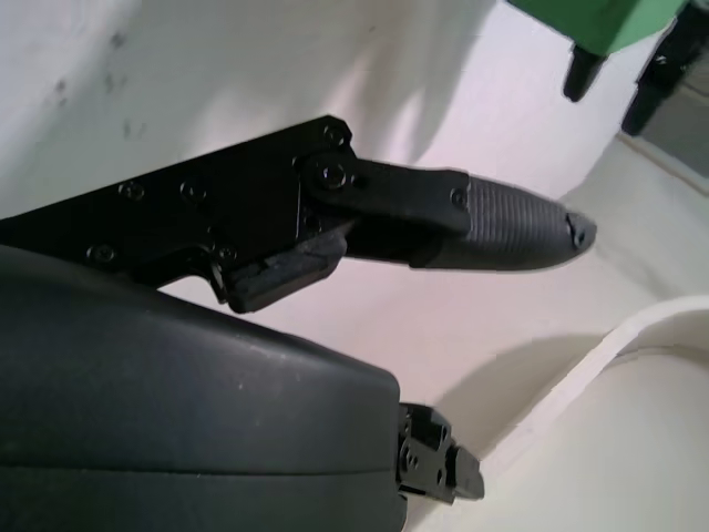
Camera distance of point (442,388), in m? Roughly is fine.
Estimated at 0.89 m.
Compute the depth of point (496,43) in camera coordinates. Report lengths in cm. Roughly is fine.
Point (496,43) sits about 36 cm away.
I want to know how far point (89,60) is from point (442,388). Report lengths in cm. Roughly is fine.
Around 84 cm, point to point.
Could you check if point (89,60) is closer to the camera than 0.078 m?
No
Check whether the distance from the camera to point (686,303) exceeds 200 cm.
No
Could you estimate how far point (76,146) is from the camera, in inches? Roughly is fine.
It's about 8 in away.
